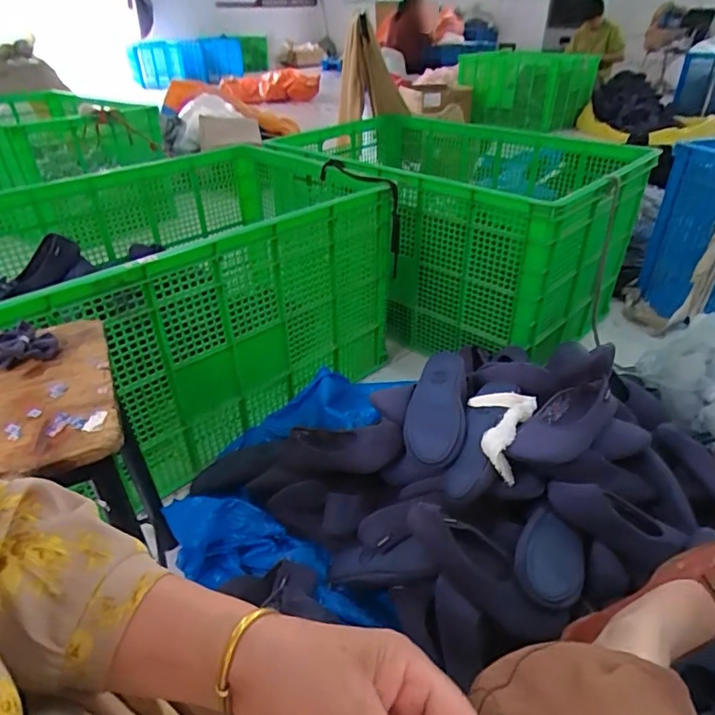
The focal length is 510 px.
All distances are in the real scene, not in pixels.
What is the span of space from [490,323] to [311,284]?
505 millimetres

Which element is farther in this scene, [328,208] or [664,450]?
[328,208]

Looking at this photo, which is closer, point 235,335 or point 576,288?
point 235,335

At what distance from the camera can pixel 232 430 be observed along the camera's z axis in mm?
1231

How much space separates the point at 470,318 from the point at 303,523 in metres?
0.716

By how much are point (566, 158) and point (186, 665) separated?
6.111 feet

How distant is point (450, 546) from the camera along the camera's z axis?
779 millimetres

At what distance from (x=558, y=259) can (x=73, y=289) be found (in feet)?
3.452

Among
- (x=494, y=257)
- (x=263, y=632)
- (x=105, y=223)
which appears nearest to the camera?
(x=263, y=632)

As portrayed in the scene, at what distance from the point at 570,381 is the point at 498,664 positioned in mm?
584

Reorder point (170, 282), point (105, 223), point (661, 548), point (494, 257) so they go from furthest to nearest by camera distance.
point (105, 223), point (494, 257), point (170, 282), point (661, 548)

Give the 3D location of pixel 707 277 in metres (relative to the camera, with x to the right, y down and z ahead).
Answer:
(1.061, -0.242, 1.532)

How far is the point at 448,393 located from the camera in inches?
35.61

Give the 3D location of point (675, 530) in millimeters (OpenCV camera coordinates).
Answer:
(508, 275, 805)

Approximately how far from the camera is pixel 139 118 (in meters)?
2.391

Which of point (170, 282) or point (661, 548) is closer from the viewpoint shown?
point (661, 548)

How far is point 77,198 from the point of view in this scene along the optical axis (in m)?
1.397

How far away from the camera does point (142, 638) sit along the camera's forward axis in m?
0.276

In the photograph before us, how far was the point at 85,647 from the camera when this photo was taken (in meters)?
0.276

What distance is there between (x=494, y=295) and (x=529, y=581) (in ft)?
2.570

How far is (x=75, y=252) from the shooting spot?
4.301 feet

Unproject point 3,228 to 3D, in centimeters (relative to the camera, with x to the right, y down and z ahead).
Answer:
(-88.7, -32.4, 126.7)

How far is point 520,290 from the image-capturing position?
123.7cm
